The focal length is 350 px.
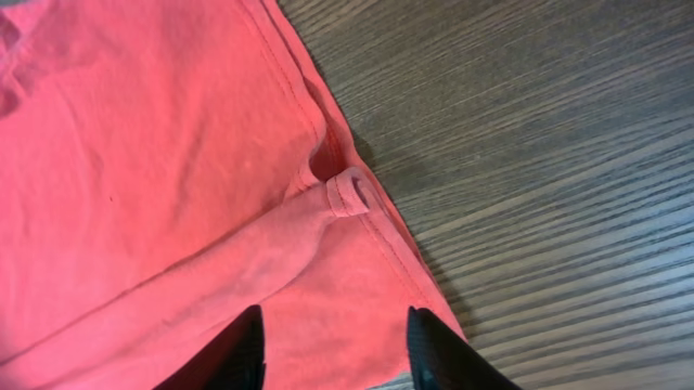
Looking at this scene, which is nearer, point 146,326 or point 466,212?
point 466,212

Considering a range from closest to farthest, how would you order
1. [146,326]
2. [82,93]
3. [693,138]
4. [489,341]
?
[693,138], [489,341], [82,93], [146,326]

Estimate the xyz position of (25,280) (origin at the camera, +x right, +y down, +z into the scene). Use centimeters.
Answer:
(-26.8, 7.3, 29.3)

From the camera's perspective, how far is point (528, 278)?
183mm

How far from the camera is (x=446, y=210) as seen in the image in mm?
189

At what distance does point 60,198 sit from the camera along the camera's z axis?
26.5 cm

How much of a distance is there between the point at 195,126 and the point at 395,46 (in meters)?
0.131

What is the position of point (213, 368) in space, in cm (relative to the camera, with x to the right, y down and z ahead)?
(-2.3, 3.0, 6.0)

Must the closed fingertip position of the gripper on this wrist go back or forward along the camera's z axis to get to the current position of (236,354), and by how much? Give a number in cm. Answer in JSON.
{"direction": "back", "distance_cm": 2.6}

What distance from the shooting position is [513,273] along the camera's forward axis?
0.606 feet

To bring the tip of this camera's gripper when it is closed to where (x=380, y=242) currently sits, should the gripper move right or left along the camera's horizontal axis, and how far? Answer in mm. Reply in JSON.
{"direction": "right", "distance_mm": 21}

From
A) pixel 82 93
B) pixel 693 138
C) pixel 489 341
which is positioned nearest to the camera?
pixel 693 138

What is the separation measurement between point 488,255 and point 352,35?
137mm

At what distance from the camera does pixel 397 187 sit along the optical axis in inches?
7.62

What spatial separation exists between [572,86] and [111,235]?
1.001 feet

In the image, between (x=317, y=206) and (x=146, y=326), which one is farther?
(x=146, y=326)

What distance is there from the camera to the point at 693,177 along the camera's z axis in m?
0.156

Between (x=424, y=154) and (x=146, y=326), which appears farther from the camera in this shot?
(x=146, y=326)

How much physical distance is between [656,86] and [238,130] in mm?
211

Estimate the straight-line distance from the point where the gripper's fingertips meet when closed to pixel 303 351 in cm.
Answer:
15.3

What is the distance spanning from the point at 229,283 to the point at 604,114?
0.233 metres

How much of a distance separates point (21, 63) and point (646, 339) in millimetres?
425

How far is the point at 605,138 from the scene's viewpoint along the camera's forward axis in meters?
0.162

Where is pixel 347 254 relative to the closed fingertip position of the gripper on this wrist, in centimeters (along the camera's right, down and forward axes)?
(0.2, 0.1, 11.4)

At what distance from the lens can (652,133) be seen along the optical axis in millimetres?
157

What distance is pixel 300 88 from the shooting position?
19.8cm

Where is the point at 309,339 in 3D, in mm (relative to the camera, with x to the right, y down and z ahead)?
(-22, 94, 227)
